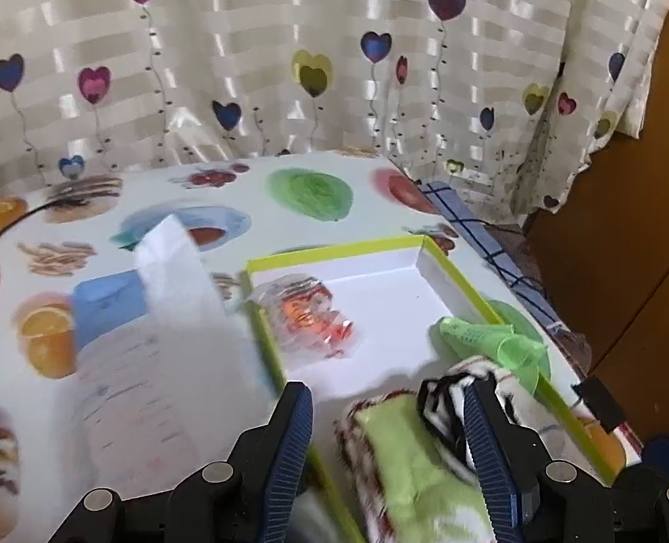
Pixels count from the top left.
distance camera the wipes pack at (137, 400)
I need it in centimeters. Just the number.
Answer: 15.5
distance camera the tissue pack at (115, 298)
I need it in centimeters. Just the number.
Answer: 19.6
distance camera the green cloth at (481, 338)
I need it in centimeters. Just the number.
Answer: 23.9
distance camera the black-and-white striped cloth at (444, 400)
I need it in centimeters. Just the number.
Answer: 18.1
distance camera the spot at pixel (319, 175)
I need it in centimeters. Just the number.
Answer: 45.5
